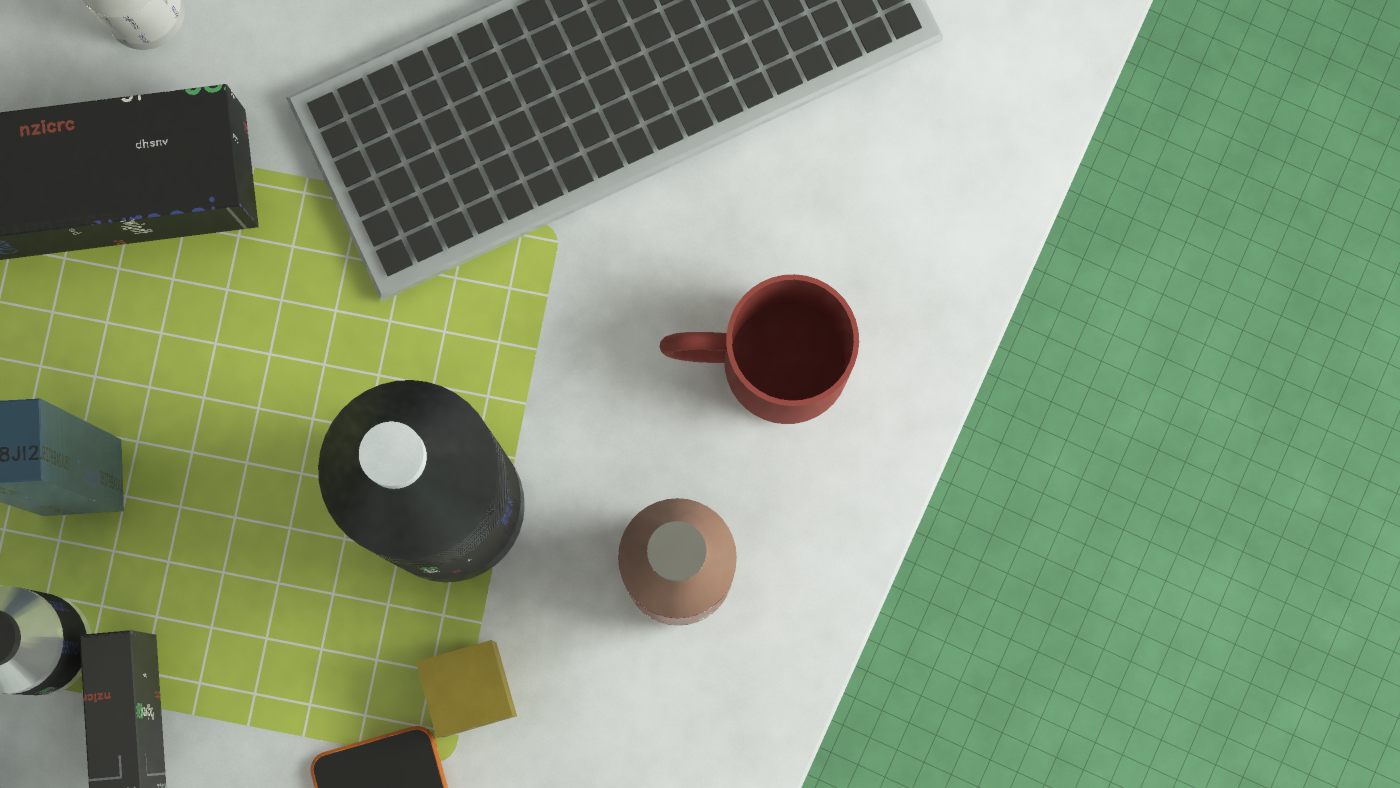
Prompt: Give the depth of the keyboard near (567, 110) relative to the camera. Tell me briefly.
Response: About 1.65 m.

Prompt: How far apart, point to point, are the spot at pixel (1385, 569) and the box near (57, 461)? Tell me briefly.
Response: It's about 1.23 m.

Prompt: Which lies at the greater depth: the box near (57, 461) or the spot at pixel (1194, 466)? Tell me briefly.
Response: The spot at pixel (1194, 466) is further away.

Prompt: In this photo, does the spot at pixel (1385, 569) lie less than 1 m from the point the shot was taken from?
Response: No.

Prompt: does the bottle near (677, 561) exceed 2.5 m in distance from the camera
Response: No.

